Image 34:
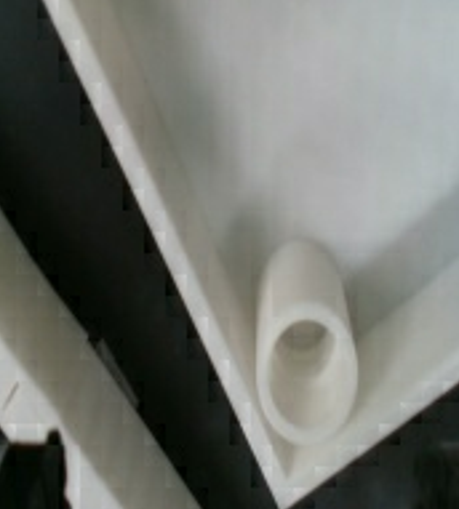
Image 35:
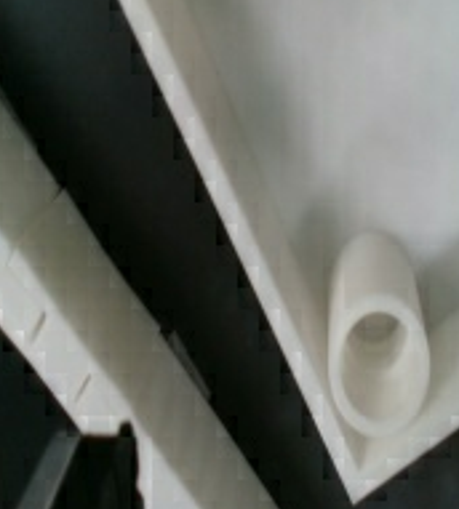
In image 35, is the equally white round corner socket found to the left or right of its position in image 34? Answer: right
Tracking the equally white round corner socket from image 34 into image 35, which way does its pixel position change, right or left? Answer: right
